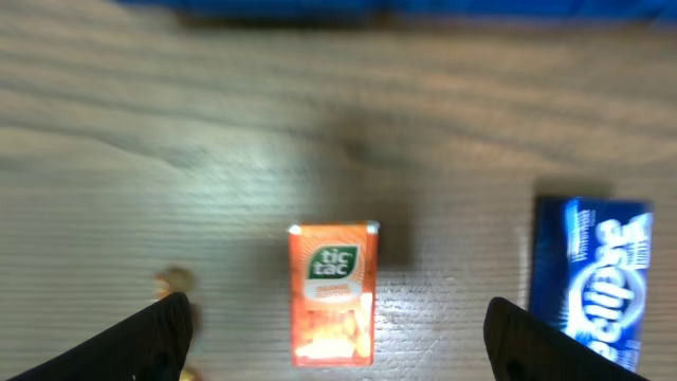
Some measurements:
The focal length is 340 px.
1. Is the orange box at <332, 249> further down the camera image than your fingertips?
no
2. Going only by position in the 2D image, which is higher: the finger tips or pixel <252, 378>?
the finger tips
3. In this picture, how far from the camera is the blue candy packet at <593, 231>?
about 14.4 cm
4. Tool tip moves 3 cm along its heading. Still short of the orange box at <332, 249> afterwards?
yes
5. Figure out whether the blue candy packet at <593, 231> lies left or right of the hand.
right
